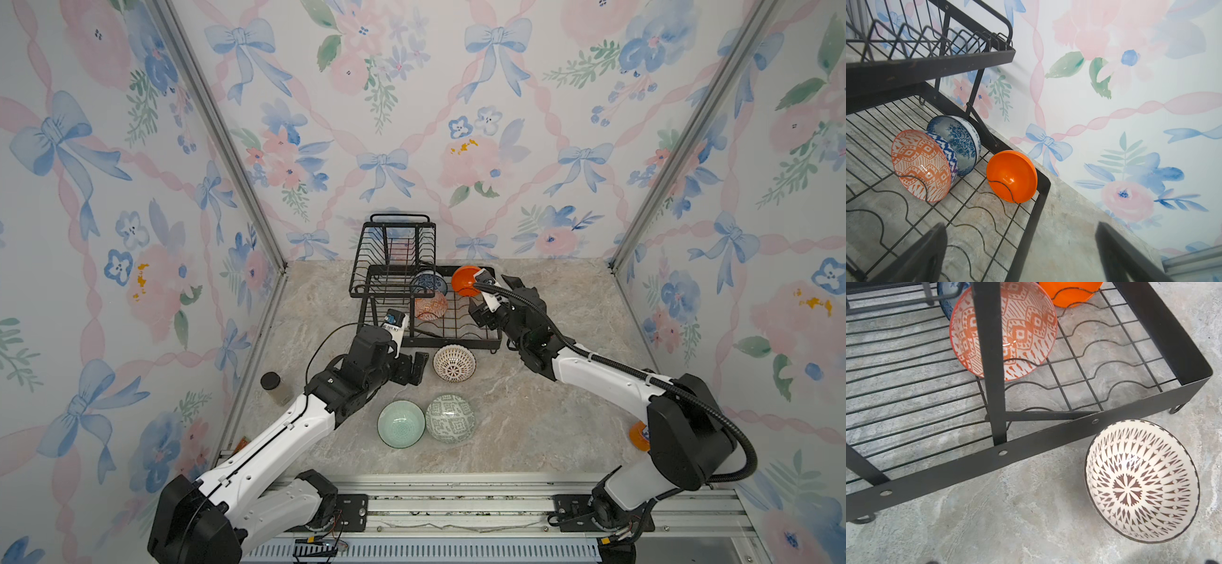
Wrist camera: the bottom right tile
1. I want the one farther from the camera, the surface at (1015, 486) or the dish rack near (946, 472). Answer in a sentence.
The surface at (1015, 486), it's more distant.
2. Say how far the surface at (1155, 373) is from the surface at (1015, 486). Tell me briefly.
roughly 0.250 m
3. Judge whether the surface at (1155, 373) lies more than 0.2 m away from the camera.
yes
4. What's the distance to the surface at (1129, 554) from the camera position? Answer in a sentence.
The camera is 0.263 m from the surface at (1129, 554).
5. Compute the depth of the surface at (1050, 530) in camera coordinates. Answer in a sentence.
That's 0.273 m.
